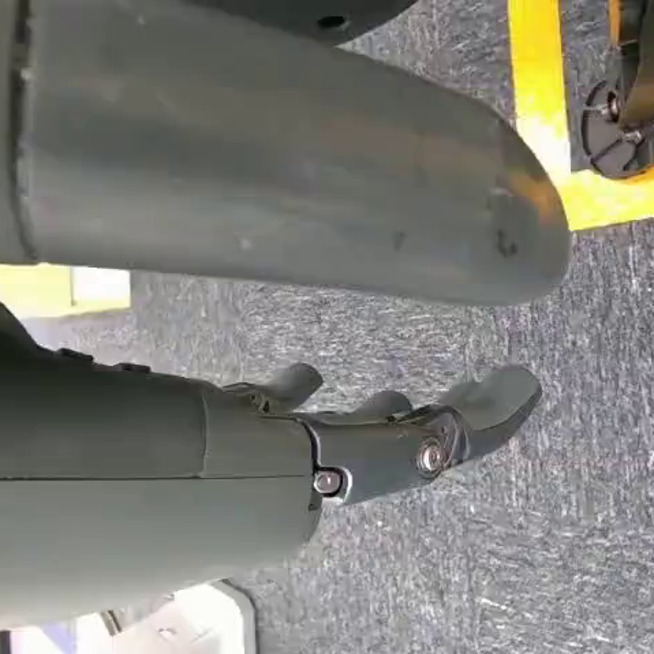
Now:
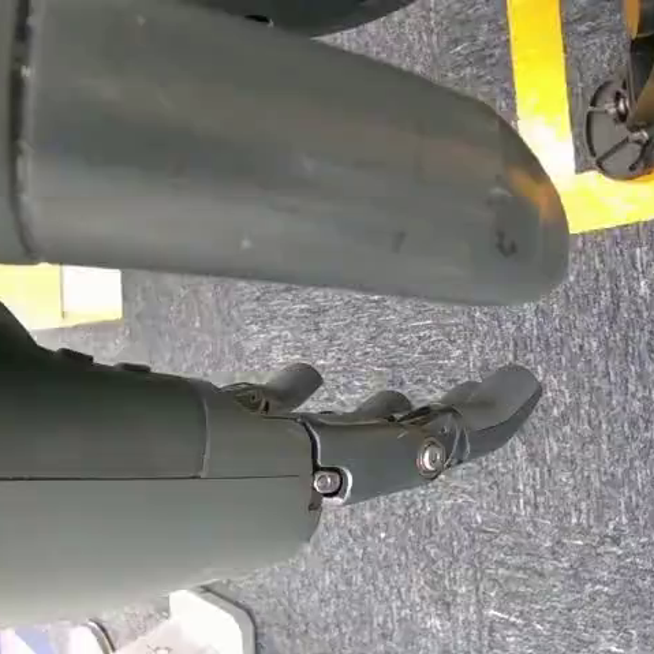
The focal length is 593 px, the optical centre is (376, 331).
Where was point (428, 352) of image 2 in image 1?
[425, 346]
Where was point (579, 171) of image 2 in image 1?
[574, 170]
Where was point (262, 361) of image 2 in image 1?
[266, 351]
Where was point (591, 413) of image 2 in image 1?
[583, 407]
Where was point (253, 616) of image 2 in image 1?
[253, 600]
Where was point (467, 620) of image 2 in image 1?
[460, 608]
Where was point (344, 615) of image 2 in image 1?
[342, 601]
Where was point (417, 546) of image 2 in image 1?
[412, 535]
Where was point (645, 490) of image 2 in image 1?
[633, 484]
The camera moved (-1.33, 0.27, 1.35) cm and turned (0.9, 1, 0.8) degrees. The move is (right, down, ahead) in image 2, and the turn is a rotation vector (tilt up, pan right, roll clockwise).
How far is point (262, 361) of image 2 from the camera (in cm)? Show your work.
Match in image 1: (266, 351)
Lens distortion: small
Without the rotation = (266, 351) rotated by (-0.9, -1, -0.8) degrees = (256, 362)
Disparity in x = 256 − 262 = -6 px, too small to triangulate
Depth by eye ≈ 92.3 cm
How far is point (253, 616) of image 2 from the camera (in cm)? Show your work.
Match in image 1: (253, 600)
Lens distortion: small
Without the rotation = (253, 600) rotated by (-0.9, -1, -0.8) degrees = (245, 614)
Disparity in x = 245 − 253 = -8 px, too small to triangulate
Depth by eye ≈ 96.0 cm
